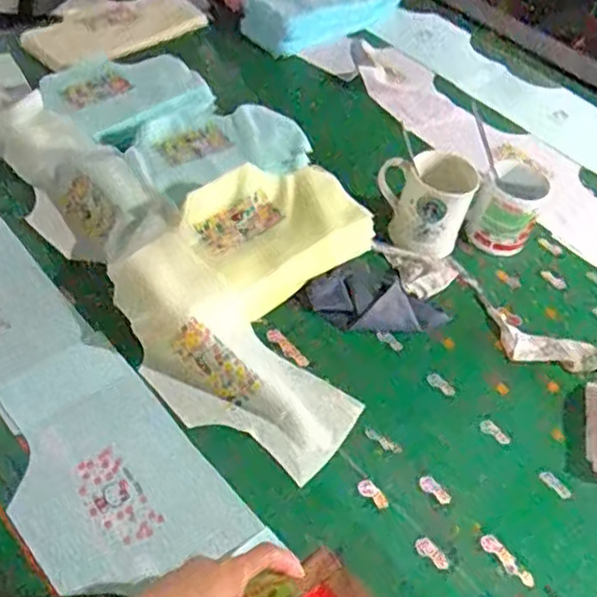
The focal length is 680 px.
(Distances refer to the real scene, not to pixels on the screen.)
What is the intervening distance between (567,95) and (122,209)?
776mm

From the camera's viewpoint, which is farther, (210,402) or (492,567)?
(210,402)

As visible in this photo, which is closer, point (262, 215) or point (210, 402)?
point (210, 402)

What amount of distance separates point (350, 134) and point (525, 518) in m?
0.629

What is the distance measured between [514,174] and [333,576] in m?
0.546

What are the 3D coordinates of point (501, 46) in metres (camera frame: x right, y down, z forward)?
(0.505, -0.626, 1.688)

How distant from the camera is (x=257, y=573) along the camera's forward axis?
1.682ft

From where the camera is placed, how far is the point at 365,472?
66.8cm

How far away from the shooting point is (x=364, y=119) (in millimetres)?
1062

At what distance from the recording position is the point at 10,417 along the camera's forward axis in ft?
2.143

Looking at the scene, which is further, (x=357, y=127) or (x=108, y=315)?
(x=357, y=127)

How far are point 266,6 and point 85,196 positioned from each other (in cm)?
53.0

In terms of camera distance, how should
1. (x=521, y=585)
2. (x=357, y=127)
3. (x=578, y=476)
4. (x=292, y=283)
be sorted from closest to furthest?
(x=521, y=585) → (x=578, y=476) → (x=292, y=283) → (x=357, y=127)

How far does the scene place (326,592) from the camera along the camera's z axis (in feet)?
1.824

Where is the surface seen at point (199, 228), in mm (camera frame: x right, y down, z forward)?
(-110, -78, 758)

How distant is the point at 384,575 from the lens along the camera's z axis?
2.009ft

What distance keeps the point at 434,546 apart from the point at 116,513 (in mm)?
289

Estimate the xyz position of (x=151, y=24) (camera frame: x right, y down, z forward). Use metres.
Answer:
(-0.237, -0.443, 1.099)

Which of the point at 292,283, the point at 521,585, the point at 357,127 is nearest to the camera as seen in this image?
the point at 521,585

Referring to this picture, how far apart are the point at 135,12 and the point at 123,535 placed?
0.867 meters

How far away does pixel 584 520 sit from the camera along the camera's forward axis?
66.3 cm

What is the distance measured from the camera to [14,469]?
2.022 ft

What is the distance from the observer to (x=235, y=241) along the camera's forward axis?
0.762 m
